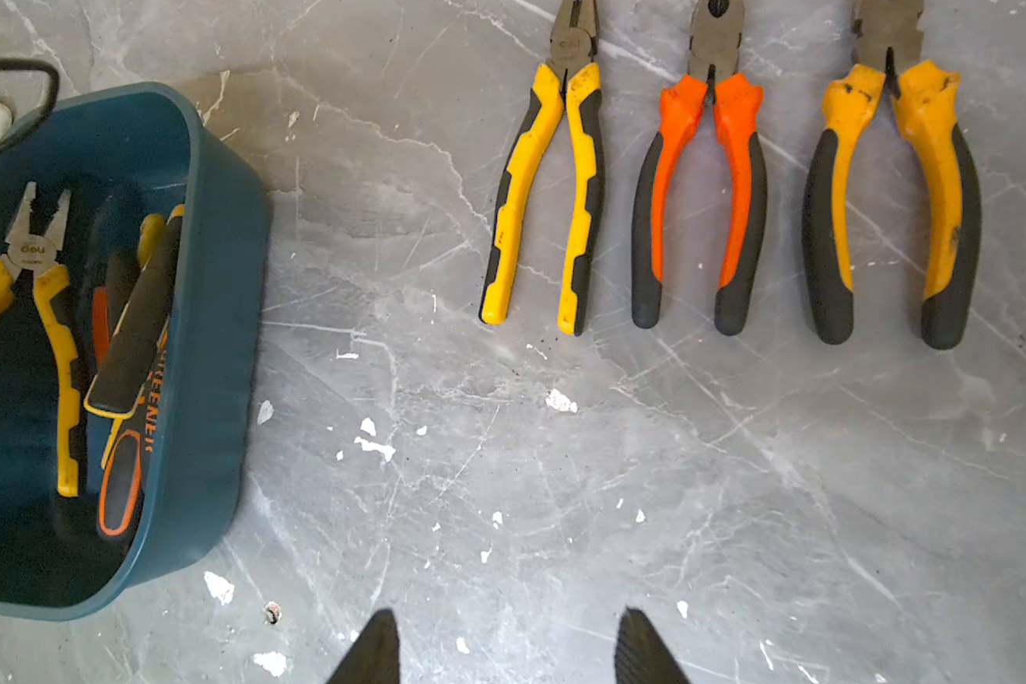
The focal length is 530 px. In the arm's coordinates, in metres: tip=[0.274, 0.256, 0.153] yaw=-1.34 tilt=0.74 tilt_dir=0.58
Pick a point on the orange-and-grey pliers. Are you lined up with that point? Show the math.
Orange-and-grey pliers: pixel (711, 82)
Going straight down, the gripper lands at: (600, 540)
Gap right in the picture ≈ 0.060 m
Gap up in the picture ≈ 0.194 m
Picture right, in the arm's axes = (cos(yaw), sin(yaw)) = (cos(-1.34), sin(-1.34)) = (0.229, -0.973)
Picture up, in the arm's axes = (-sin(yaw), cos(yaw)) = (0.973, 0.229)
Move = gap right · picture right + gap up · picture up = 0.060 · (0.229, -0.973) + 0.194 · (0.973, 0.229) = (0.203, -0.014) m
Target = tip + move = (0.274, 0.256) + (0.203, -0.014) = (0.477, 0.242) m
Distance to move = √(0.203² + (-0.014)²) = 0.203 m
Lined up (within 0.02 m)? 0.203 ≥ 0.02, so no
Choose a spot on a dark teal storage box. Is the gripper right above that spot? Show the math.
Dark teal storage box: pixel (131, 135)
Going straight down, the gripper lands at: (600, 540)
Gap right in the picture ≈ -0.252 m
Gap up in the picture ≈ 0.202 m
Picture right, in the arm's axes = (cos(yaw), sin(yaw)) = (cos(-1.34), sin(-1.34)) = (0.229, -0.973)
Picture up, in the arm's axes = (-sin(yaw), cos(yaw)) = (0.973, 0.229)
Move = gap right · picture right + gap up · picture up = -0.252 · (0.229, -0.973) + 0.202 · (0.973, 0.229) = (0.139, 0.291) m
Target = tip + move = (0.274, 0.256) + (0.139, 0.291) = (0.413, 0.547) m
Distance to move = √(0.139² + 0.291²) = 0.322 m
Lined up (within 0.02 m)? 0.322 ≥ 0.02, so no
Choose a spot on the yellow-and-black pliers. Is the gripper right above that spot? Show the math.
Yellow-and-black pliers: pixel (32, 251)
Going straight down, the gripper lands at: (600, 540)
Gap right in the picture ≈ -0.296 m
Gap up in the picture ≈ 0.136 m
Picture right, in the arm's axes = (cos(yaw), sin(yaw)) = (cos(-1.34), sin(-1.34)) = (0.229, -0.973)
Picture up, in the arm's axes = (-sin(yaw), cos(yaw)) = (0.973, 0.229)
Move = gap right · picture right + gap up · picture up = -0.296 · (0.229, -0.973) + 0.136 · (0.973, 0.229) = (0.065, 0.319) m
Target = tip + move = (0.274, 0.256) + (0.065, 0.319) = (0.339, 0.575) m
Distance to move = √(0.065² + 0.319²) = 0.326 m
Lined up (within 0.02 m)? 0.326 ≥ 0.02, so no
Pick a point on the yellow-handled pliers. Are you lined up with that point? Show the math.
Yellow-handled pliers: pixel (566, 82)
Going straight down, the gripper lands at: (600, 540)
Gap right in the picture ≈ -0.006 m
Gap up in the picture ≈ 0.205 m
Picture right, in the arm's axes = (cos(yaw), sin(yaw)) = (cos(-1.34), sin(-1.34)) = (0.229, -0.973)
Picture up, in the arm's axes = (-sin(yaw), cos(yaw)) = (0.973, 0.229)
Move = gap right · picture right + gap up · picture up = -0.006 · (0.229, -0.973) + 0.205 · (0.973, 0.229) = (0.198, 0.053) m
Target = tip + move = (0.274, 0.256) + (0.198, 0.053) = (0.472, 0.309) m
Distance to move = √(0.198² + 0.053²) = 0.205 m
Lined up (within 0.02 m)? 0.205 ≥ 0.02, so no
